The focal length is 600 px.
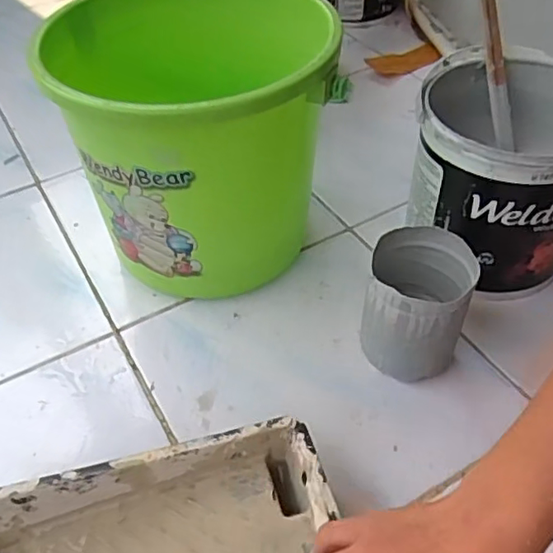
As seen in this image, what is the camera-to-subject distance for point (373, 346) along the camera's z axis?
0.543 m

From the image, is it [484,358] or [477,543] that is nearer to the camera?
[477,543]

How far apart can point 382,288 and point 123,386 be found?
10.58 inches

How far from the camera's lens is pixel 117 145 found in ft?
1.599

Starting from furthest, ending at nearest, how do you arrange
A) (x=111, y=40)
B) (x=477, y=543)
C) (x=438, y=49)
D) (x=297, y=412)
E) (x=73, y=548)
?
(x=438, y=49) → (x=111, y=40) → (x=297, y=412) → (x=73, y=548) → (x=477, y=543)

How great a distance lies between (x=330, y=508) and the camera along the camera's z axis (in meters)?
0.422

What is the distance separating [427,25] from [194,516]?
929 mm

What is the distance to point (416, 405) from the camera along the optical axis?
0.552m

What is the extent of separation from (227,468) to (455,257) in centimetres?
26.9

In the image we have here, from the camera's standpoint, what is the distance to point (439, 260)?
1.805 feet

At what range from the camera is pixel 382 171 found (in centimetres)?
77.2

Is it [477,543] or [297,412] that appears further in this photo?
[297,412]

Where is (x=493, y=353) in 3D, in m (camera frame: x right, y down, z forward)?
(0.211, 0.075, 0.589)

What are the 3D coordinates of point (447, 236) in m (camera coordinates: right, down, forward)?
(0.150, -0.035, 0.531)

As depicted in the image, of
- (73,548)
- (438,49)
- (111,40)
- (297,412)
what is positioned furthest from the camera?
(438,49)

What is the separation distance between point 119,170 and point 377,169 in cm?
37.2

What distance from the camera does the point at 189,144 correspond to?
474mm

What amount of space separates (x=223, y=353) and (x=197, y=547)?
0.657ft

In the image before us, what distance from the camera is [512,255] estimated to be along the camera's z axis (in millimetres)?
592

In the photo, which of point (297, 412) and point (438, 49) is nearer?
point (297, 412)

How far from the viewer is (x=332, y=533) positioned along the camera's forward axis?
0.373m

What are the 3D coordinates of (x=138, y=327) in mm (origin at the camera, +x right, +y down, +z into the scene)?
(-146, 54, 622)
